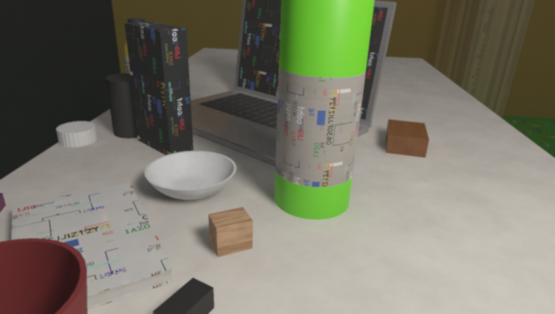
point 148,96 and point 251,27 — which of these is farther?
point 251,27

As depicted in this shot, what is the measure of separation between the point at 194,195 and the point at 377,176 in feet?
0.800

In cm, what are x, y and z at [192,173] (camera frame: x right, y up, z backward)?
(-10.9, -2.1, -51.4)

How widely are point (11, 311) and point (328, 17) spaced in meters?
0.314

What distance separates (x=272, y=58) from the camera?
2.600 ft

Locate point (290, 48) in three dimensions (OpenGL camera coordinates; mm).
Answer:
(12, 102, -378)

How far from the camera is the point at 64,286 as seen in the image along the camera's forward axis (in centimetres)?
23.5

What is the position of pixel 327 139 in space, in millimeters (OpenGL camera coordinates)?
(49, 17, -399)

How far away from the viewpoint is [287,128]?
410mm

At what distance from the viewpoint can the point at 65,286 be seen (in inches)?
9.23

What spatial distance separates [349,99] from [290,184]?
0.359 ft

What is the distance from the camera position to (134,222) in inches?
15.57

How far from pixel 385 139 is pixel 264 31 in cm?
33.0

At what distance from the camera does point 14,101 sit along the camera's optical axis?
0.951 meters

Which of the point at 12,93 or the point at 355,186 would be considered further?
the point at 12,93

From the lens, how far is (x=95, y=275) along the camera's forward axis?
32.5 centimetres

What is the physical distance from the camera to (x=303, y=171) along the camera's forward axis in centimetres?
41.6

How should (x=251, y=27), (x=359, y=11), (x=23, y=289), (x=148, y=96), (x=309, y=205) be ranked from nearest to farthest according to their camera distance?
(x=23, y=289)
(x=359, y=11)
(x=309, y=205)
(x=148, y=96)
(x=251, y=27)

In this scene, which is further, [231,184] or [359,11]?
[231,184]

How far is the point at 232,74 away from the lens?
105.7 cm

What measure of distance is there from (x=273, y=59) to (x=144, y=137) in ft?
1.029

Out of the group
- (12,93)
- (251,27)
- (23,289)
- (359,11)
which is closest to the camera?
(23,289)

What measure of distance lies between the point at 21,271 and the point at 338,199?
0.294 meters
